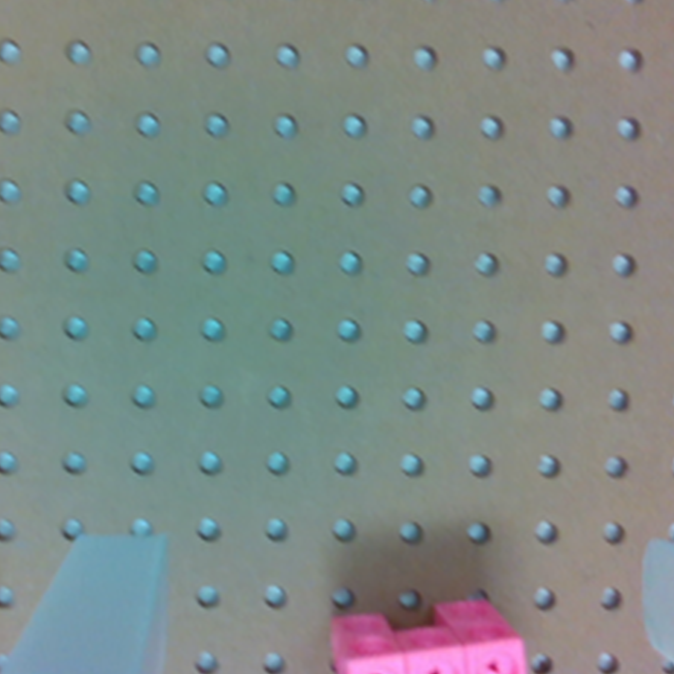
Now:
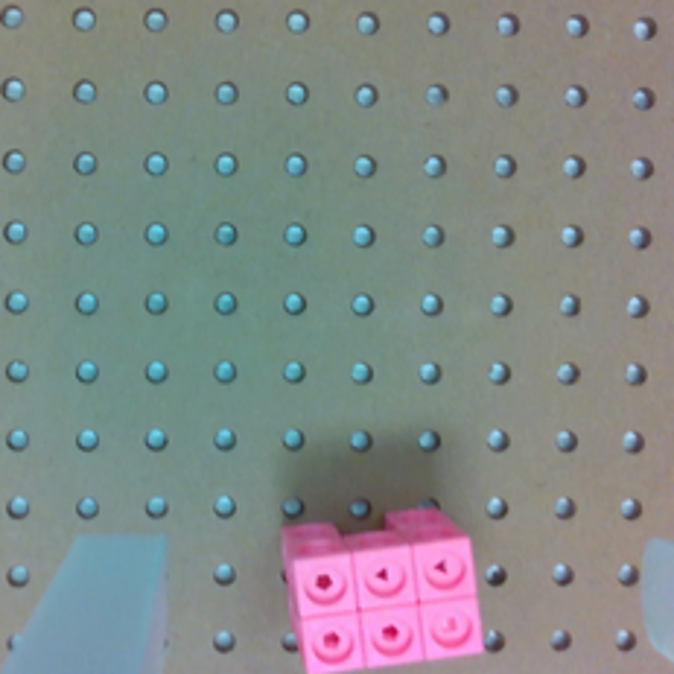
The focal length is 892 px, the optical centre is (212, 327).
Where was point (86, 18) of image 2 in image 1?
[143, 119]
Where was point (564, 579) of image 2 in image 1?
[609, 667]
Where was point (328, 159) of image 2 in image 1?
[380, 255]
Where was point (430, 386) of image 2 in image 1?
[480, 479]
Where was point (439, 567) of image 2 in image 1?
[491, 667]
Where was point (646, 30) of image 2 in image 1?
out of view
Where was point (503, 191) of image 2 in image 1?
[552, 287]
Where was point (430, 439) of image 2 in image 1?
[479, 530]
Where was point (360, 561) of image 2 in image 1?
[413, 662]
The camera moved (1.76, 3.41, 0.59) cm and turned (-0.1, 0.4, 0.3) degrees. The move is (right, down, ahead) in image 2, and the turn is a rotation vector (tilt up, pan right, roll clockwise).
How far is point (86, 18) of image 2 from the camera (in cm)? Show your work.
Same point in image 1: (143, 119)
Lens distortion: small
Without the rotation = (143, 119) rotated by (0.1, -0.4, -0.3) degrees = (136, 118)
Parallax in y = 118 - 18 = 100 px
Pixels from centre = 118 - 327 = -209 px
Depth = (focal length * move down - pixels from centre * move ahead) / parallax = (892 * 3.41 - (-209) * 0.59) / 100 = (3041.72 - (-123.31)) / 100 = 3165.03 / 100 = 31.7 cm
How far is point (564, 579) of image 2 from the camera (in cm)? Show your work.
Same point in image 1: (609, 667)
Lens distortion: small
Without the rotation = (609, 667) rotated by (0.1, -0.4, -0.3) degrees = (603, 662)
Parallax in y = 662 - 579 = 83 px
Pixels from centre = 662 - 327 = 335 px
Depth = (focal length * move down - pixels from centre * move ahead) / parallax = (892 * 3.41 - 335 * 0.59) / 83 = (3041.72 - 197.65) / 83 = 2844.07 / 83 = 34.3 cm
